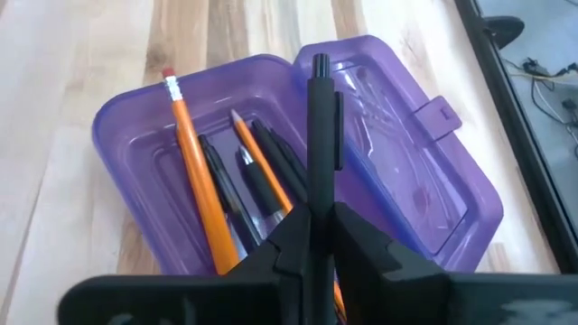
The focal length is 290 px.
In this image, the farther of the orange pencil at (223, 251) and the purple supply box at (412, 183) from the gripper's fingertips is the purple supply box.
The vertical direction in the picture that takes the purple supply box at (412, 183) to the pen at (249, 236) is down.
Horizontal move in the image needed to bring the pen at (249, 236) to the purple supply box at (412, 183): right.
